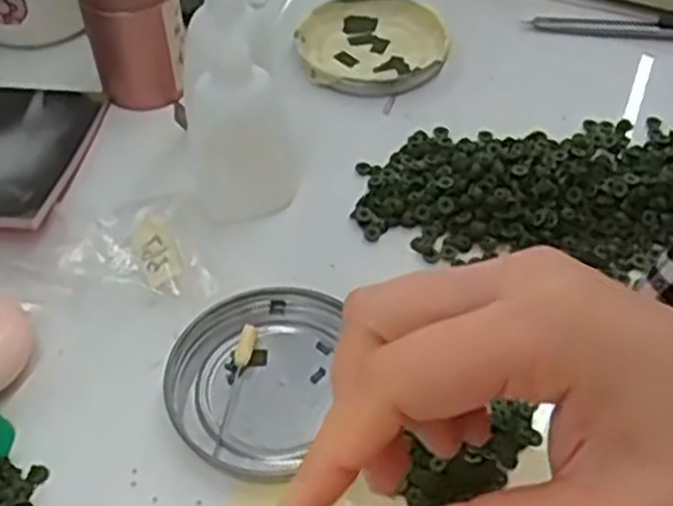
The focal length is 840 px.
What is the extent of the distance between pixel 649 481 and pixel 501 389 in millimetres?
39

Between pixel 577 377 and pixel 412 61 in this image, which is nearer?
pixel 577 377

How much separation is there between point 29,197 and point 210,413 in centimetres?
13.2

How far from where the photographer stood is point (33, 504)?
0.916ft

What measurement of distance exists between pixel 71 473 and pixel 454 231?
179 mm

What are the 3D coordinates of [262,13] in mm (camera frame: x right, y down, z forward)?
(-42, -137, 485)

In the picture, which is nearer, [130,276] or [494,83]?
[130,276]

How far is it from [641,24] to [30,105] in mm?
327

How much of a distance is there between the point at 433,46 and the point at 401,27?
0.026 metres

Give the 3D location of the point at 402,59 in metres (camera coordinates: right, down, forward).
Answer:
(0.035, -0.103, 0.447)

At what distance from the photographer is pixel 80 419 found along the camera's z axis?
302mm

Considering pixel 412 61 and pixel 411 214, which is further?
pixel 412 61

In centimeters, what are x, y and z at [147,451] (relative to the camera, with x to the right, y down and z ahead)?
(-6.6, 6.9, 29.1)

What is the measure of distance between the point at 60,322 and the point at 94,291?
0.058ft

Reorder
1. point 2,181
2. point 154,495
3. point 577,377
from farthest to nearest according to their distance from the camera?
point 2,181
point 154,495
point 577,377

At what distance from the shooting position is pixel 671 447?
0.185 meters

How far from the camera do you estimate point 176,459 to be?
28.8 cm

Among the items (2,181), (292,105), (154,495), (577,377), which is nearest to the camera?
(577,377)

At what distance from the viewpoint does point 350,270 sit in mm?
348

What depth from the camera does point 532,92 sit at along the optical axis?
43.0 cm

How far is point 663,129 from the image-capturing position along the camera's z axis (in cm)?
40.5

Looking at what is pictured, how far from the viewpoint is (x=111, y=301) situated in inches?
12.94

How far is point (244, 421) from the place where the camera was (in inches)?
11.78
